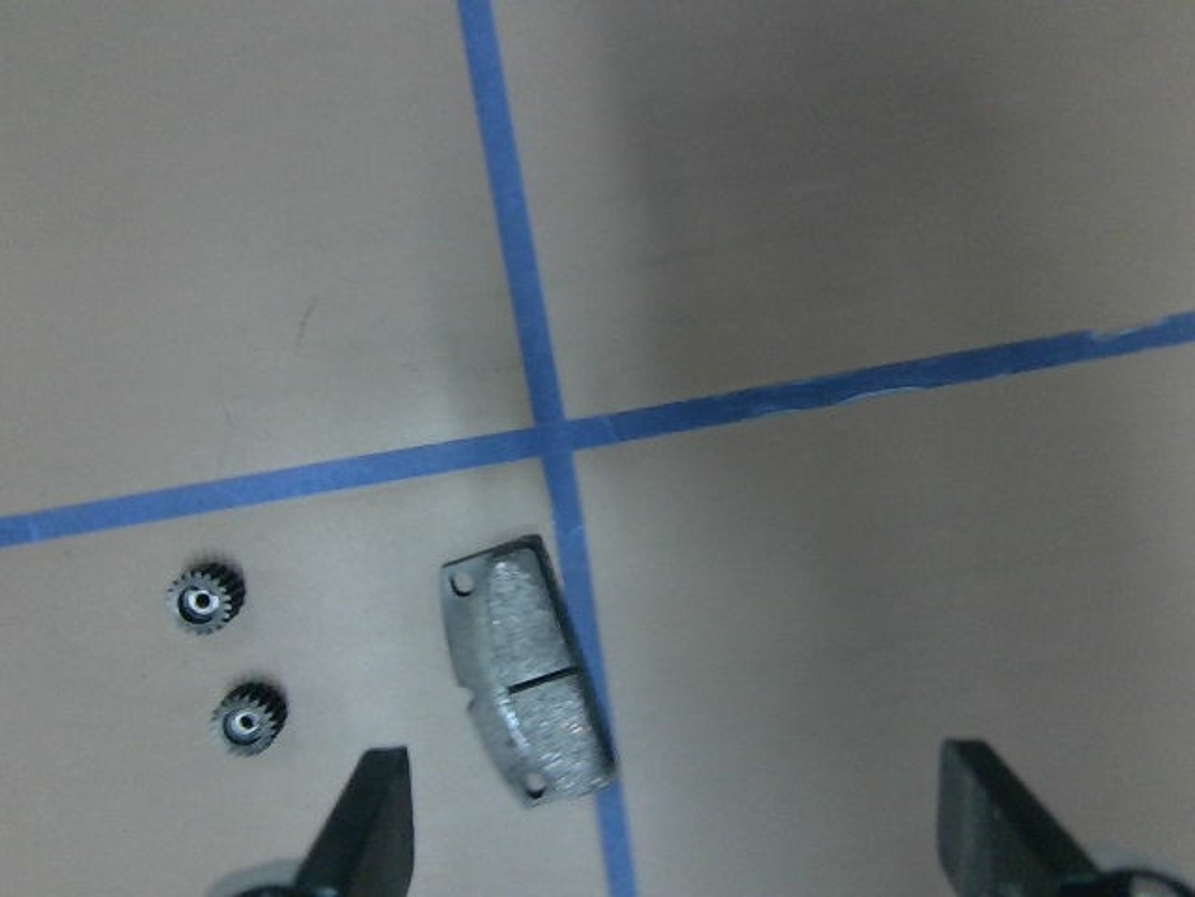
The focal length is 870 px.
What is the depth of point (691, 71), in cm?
26.3
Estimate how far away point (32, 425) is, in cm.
27.5
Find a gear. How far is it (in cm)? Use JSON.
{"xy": [251, 714], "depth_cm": 28.2}
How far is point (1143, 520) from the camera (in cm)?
28.9
